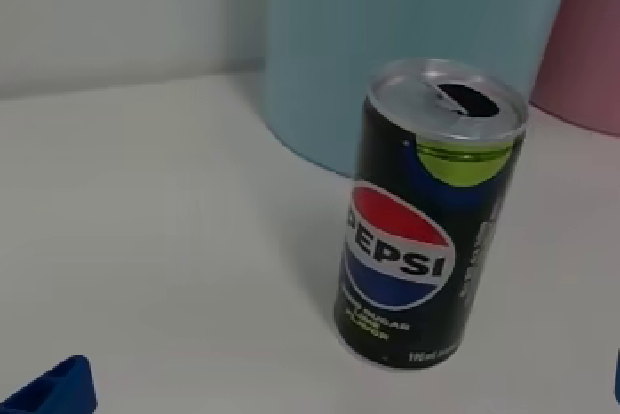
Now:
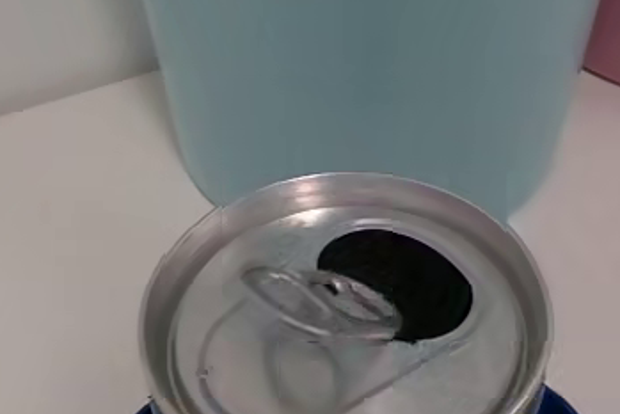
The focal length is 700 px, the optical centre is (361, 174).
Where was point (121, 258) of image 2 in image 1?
[232, 170]
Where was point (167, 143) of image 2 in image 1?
[255, 114]
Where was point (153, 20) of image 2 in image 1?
[280, 22]
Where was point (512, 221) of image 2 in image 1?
hidden
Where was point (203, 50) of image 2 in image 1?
[316, 39]
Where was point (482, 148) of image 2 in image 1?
hidden
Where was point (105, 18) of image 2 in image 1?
[219, 30]
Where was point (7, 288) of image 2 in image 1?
[160, 177]
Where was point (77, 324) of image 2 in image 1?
[209, 199]
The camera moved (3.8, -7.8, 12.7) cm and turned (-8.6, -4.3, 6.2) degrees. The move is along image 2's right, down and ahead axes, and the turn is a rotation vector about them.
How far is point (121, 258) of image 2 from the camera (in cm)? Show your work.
In image 1: (232, 170)
Lens distortion: small
With the camera's turn undone = (232, 170) rotated by (8.6, 4.3, -6.2) degrees = (279, 76)
Disparity in y = 76 - 258 = -182 px
Pixels from centre = 76 - 174 = -98 px
Depth = (focal length * move down - pixels from centre * move ahead) / disparity = (700 * (-7.8) - (-98) * 12.7) / (-182) = (-5460 - (-1244.6)) / (-182) = -4215.4 / (-182) = 23.2 cm
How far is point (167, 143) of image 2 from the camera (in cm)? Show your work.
In image 1: (255, 114)
Lens distortion: small
With the camera's turn undone = (255, 114) rotated by (8.6, 4.3, -6.2) degrees = (295, 16)
Disparity in x = 295 - 167 = 128 px
Pixels from centre = 295 - 361 = -66 px
Depth = (focal length * move right - pixels from centre * move ahead) / disparity = (700 * 3.8 - (-66) * 12.7) / 128 = (2660 - (-838.2)) / 128 = 3498.2 / 128 = 27.3 cm
